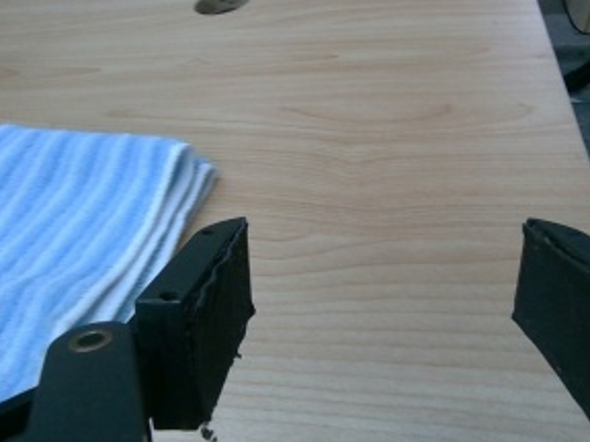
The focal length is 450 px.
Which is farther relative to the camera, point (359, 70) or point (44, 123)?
point (44, 123)

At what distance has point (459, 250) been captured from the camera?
17.6 cm

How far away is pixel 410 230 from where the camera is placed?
0.19 m

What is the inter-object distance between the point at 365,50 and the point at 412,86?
0.06 m

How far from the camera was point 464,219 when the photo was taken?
0.608 feet

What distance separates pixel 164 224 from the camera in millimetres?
203

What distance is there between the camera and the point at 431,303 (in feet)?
0.54

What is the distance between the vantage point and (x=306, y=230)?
0.20 metres

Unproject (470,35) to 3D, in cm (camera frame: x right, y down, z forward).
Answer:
(11.5, -12.2, 28.0)

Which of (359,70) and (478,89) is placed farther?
(359,70)

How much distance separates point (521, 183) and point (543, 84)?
3.21 inches

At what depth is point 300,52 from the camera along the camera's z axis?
1.000 ft

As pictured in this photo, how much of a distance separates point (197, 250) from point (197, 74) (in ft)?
0.82

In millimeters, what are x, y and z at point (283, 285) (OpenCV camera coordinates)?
(-4, 26, 183)

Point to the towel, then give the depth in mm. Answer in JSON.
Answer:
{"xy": [35, 240], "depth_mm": 207}

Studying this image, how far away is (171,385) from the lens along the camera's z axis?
7.1cm

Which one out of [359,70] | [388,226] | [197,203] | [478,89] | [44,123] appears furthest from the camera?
[44,123]

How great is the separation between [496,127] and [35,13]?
0.43 m
